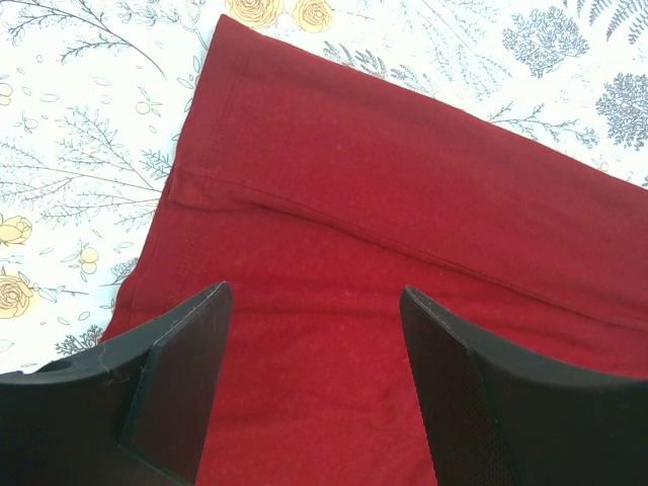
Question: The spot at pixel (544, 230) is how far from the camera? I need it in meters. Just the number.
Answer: 0.288

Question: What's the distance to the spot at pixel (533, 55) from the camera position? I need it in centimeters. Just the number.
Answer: 29.8

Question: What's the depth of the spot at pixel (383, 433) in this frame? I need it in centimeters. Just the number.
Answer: 27.0

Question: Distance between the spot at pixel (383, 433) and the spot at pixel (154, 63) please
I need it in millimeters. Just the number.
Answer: 286

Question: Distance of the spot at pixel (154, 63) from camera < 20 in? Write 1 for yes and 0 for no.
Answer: 1

